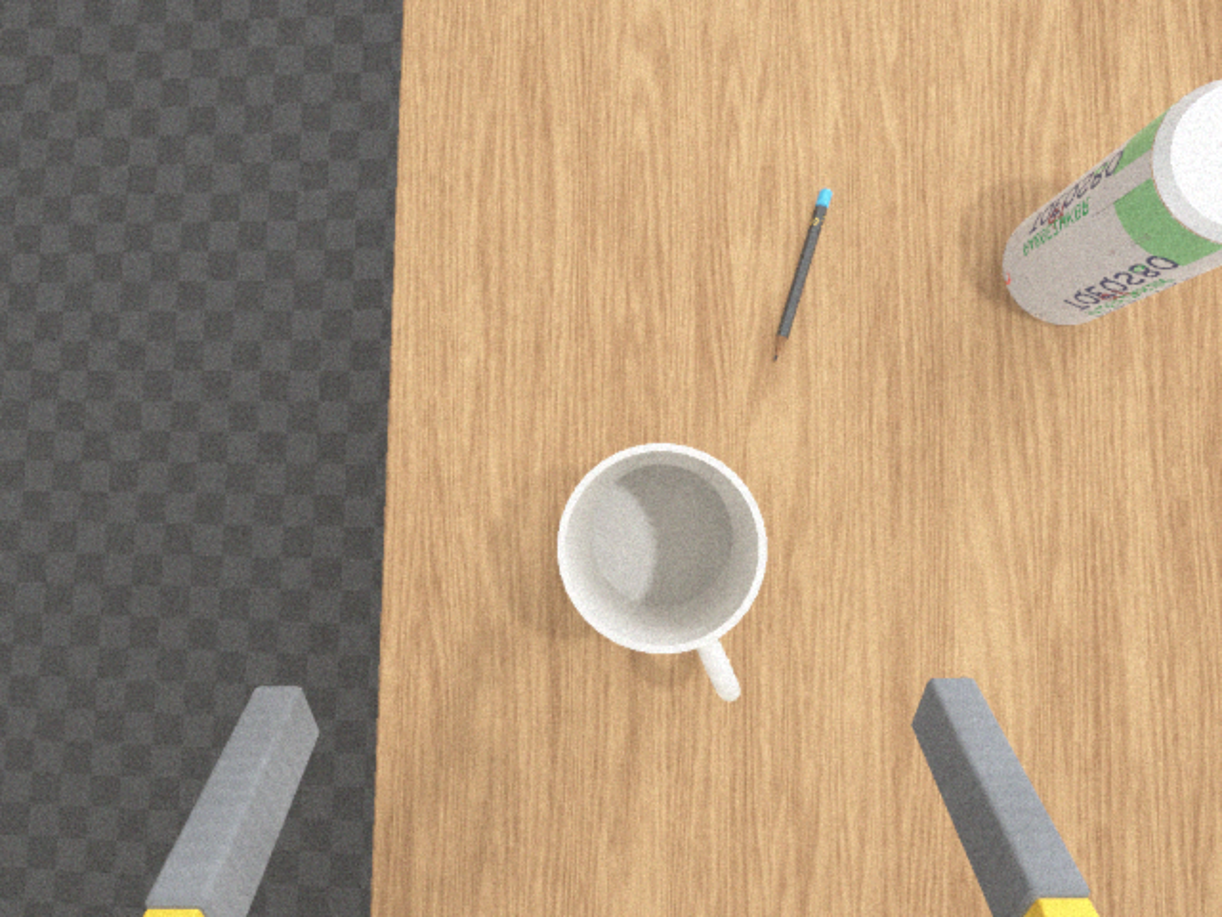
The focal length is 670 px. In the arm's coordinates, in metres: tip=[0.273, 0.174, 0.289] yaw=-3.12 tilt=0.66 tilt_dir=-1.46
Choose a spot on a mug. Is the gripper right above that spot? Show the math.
Mug: at (663, 553)
Where the gripper would land if lowered vertically: (647, 562)
Offset right in the picture ≈ 0.008 m
Offset up in the picture ≈ 0.005 m
Picture right, in the arm's axes = (cos(yaw), sin(yaw)) = (cos(-3.12), sin(-3.12)) = (-1.000, -0.022)
Picture up, in the arm's axes = (-sin(yaw), cos(yaw)) = (0.022, -1.000)
Move = offset right × picture right + offset up × picture up = 0.008 × (-1.000, -0.022) + 0.005 × (0.022, -1.000) = (-0.008, -0.005) m
New position = tip + move = (0.273, 0.174) + (-0.008, -0.005) = (0.265, 0.169) m
Length of the move = √((-0.008)² + (-0.005)²) = 0.009 m
Lined up (within 0.02 m)? 0.009 < 0.02, so yes
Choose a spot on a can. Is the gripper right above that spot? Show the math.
Can: at (1127, 220)
Where the gripper would land if lowered vertically: (647, 562)
Offset right in the picture ≈ 0.200 m
Offset up in the picture ≈ 0.145 m
Picture right, in the arm's axes = (cos(yaw), sin(yaw)) = (cos(-3.12), sin(-3.12)) = (-1.000, -0.022)
Picture up, in the arm's axes = (-sin(yaw), cos(yaw)) = (0.022, -1.000)
Move = offset right × picture right + offset up × picture up = 0.200 × (-1.000, -0.022) + 0.145 × (0.022, -1.000) = (-0.197, -0.149) m
New position = tip + move = (0.273, 0.174) + (-0.197, -0.149) = (0.076, 0.025) m
Length of the move = √((-0.197)² + (-0.149)²) = 0.247 m
Lined up (within 0.02 m)? 0.247 ≥ 0.02, so no
